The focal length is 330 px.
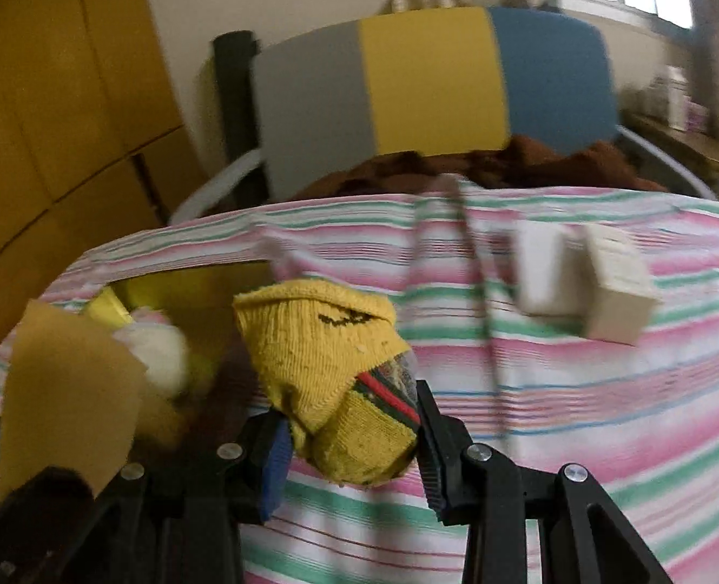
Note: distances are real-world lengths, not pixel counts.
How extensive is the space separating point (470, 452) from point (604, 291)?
181 millimetres

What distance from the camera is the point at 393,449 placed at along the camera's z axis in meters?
0.088

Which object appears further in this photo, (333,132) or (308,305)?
(333,132)

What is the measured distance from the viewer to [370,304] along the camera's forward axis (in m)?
0.117

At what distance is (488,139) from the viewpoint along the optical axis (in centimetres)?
79.8

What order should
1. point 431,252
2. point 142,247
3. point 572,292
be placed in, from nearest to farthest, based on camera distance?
point 572,292 < point 431,252 < point 142,247

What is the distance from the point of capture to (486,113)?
0.764m

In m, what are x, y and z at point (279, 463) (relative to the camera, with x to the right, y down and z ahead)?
(-0.022, 0.047, 0.082)

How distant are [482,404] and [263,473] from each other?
154 millimetres

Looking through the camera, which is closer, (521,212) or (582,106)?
(521,212)

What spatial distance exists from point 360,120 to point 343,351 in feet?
2.990

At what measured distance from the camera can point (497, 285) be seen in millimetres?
256

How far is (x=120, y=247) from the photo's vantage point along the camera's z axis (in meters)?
0.575

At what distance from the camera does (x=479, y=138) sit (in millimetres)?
804

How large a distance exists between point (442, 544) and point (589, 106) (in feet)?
3.433

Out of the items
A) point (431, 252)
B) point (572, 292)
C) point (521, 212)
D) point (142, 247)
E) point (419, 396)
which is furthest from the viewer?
point (142, 247)

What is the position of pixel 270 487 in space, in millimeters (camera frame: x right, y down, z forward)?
(-21, 47, 69)

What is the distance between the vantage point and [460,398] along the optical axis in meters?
0.193

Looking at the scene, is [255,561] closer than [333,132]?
Yes

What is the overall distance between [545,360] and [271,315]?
0.187 metres

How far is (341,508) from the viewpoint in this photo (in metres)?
0.153

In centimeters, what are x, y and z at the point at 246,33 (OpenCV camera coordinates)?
(-40.2, -94.5, 88.8)

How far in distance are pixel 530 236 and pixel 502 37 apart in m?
0.796
